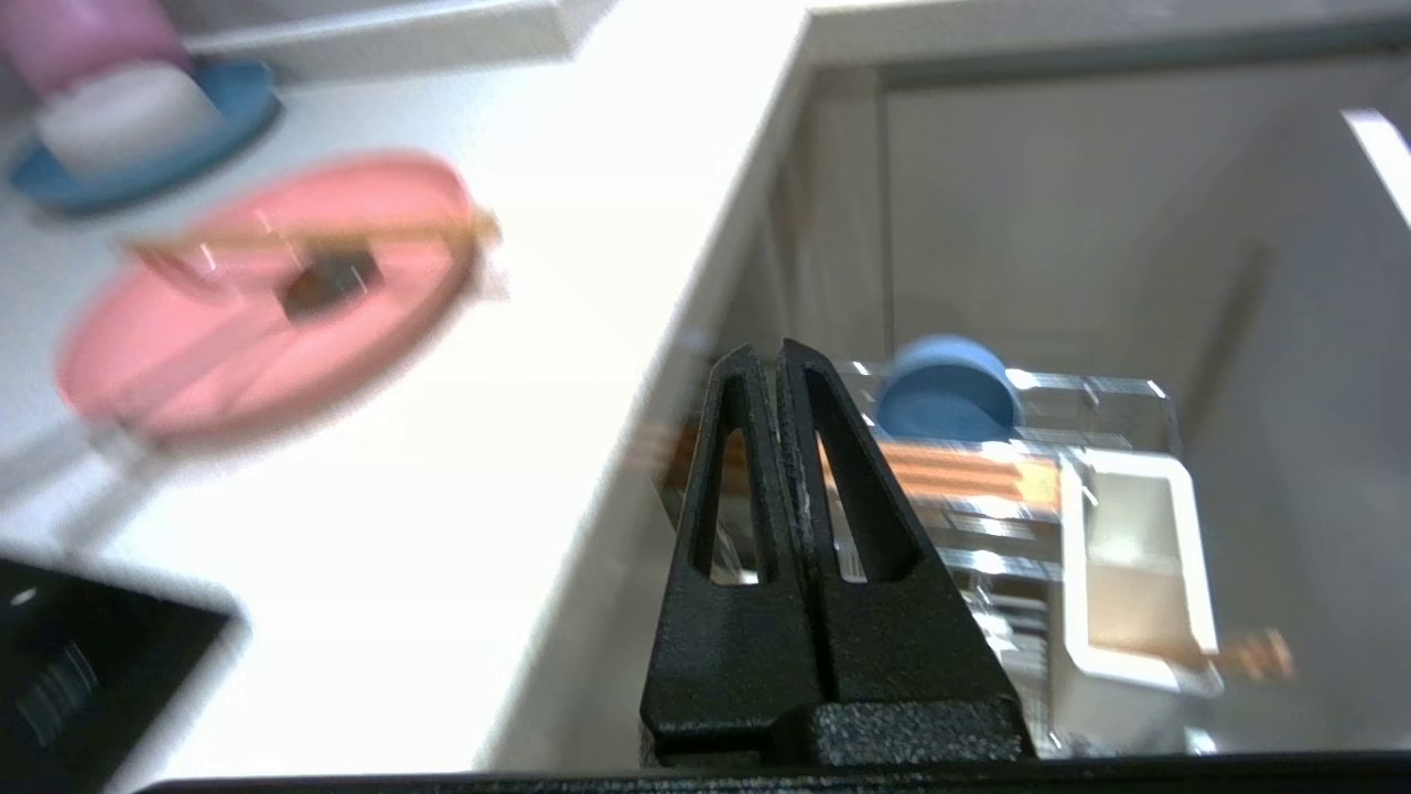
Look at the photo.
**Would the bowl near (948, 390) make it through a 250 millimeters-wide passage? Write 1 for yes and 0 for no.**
1

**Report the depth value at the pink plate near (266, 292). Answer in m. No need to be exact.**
Somewhere near 0.35 meters.

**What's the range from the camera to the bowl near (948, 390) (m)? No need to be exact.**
Close to 0.55 meters.

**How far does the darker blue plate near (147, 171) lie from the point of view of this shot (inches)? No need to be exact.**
Depth: 21 inches.

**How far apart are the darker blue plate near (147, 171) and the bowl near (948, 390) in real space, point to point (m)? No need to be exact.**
About 0.62 meters apart.

